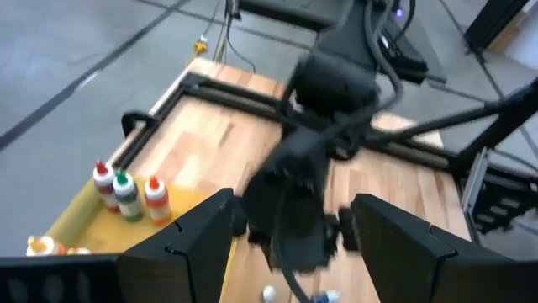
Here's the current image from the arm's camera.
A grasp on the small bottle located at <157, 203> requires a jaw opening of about thirty millimetres.
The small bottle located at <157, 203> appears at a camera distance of four hundred eighteen millimetres.
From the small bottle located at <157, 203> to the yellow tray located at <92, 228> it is one hundred thirty-one millimetres.
